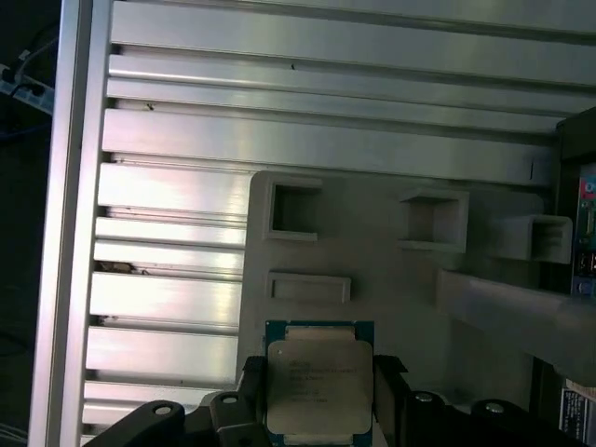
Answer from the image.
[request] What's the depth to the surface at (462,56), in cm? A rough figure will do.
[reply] 27 centimeters
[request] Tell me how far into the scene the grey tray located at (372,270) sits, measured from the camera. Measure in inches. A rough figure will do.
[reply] 10 inches
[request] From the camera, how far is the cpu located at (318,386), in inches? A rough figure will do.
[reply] 6 inches
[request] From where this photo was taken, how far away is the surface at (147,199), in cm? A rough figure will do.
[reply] 27 centimeters
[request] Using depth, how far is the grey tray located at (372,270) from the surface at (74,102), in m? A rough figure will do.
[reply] 0.25 meters
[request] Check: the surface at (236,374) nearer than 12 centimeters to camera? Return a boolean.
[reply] false
